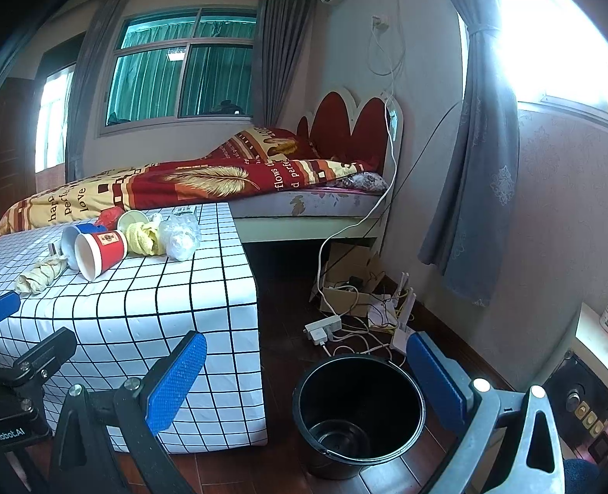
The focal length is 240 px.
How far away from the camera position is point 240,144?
163.0 cm

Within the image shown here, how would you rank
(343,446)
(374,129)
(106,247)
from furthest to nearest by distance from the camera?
1. (374,129)
2. (343,446)
3. (106,247)

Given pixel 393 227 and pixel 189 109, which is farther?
pixel 189 109

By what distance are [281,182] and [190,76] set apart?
195.8 centimetres

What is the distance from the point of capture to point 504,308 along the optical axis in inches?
21.78

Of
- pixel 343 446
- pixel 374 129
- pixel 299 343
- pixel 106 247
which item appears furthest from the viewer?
pixel 374 129

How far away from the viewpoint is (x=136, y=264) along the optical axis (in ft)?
1.034

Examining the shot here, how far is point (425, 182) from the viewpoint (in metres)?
0.880

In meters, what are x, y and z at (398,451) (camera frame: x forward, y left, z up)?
(0.235, -0.142, -0.303)

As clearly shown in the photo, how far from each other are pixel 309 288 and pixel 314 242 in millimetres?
237

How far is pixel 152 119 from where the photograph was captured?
1.660 metres

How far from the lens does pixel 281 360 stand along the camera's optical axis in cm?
69.4

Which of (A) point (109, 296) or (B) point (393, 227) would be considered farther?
(B) point (393, 227)

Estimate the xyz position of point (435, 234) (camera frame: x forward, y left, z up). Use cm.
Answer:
(66.5, -41.1, 4.6)

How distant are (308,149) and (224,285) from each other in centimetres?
150.4

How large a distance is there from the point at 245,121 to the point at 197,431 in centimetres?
233.6

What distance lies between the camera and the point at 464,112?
511mm

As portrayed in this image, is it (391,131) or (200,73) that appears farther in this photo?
(200,73)

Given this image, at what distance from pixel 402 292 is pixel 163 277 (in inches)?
39.34

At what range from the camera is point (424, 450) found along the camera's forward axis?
0.390 metres

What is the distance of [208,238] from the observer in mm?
433

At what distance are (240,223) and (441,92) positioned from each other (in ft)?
3.212

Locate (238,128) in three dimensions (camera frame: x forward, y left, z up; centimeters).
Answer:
(200.1, 61.2, 112.6)
